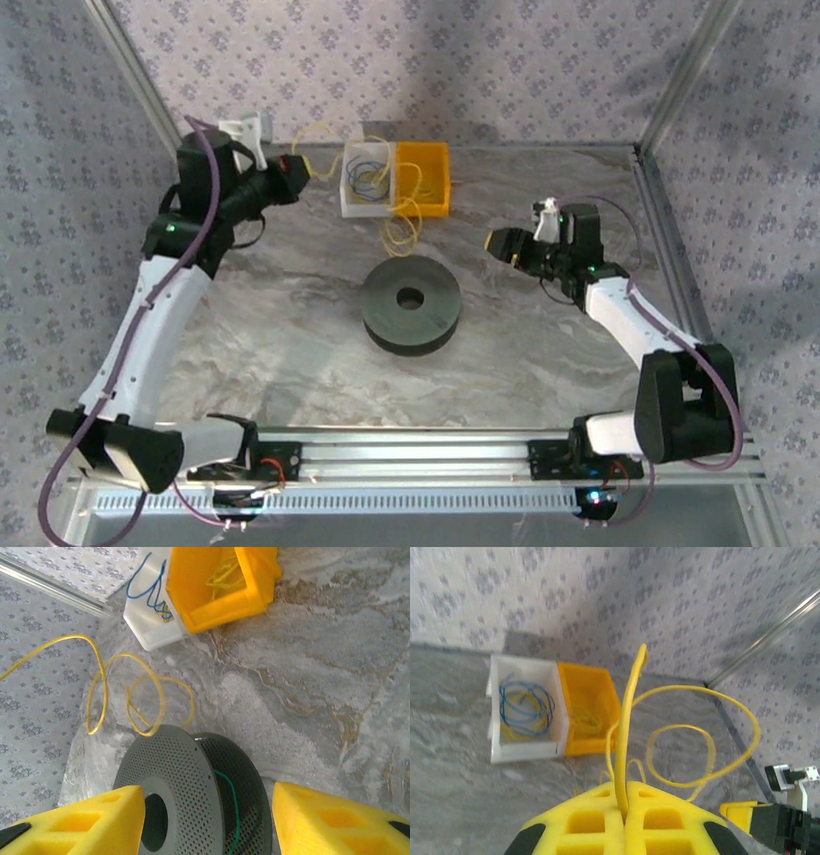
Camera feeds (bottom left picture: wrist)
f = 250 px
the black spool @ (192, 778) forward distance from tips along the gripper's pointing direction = 10.2 centimetres
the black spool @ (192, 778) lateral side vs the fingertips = left
